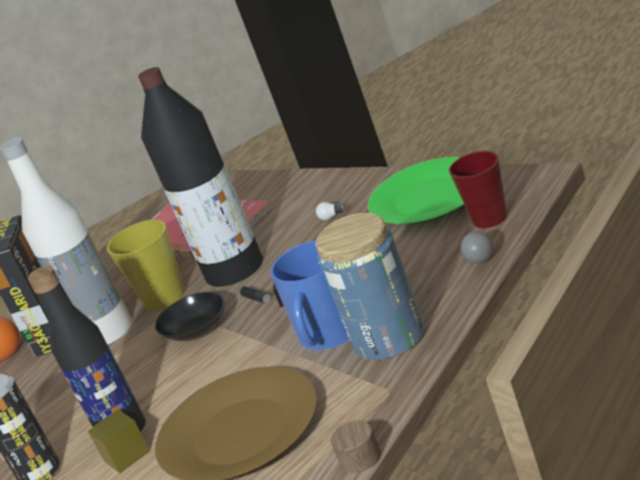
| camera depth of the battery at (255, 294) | 161 cm |
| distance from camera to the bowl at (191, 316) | 163 cm |
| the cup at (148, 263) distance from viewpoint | 164 cm |
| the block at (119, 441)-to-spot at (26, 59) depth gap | 265 cm |
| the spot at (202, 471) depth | 133 cm |
